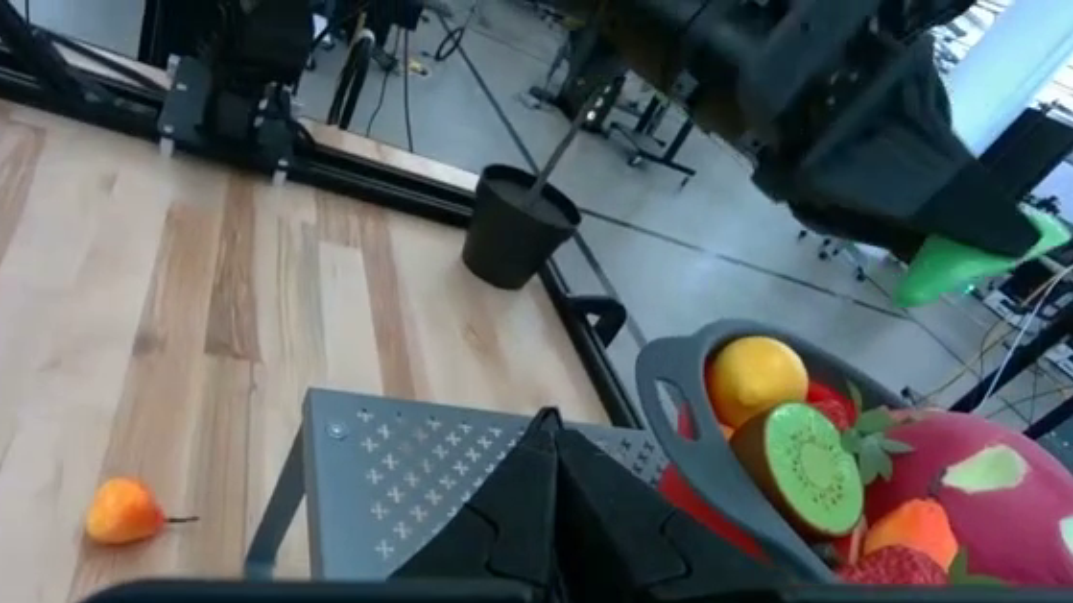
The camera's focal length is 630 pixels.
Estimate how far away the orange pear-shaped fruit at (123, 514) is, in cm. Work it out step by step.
Physical size ≈ 3.2 cm
Endpoints: (117, 479), (129, 541)
Size in the image = √((129 - 117)² + (541 - 479)²) = 63 px
Depth = focal length × physical size / size in the image = 630 × 3.2 / 63 = 32.0 cm
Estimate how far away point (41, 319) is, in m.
0.397
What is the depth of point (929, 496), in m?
0.230
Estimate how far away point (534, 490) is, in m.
0.079
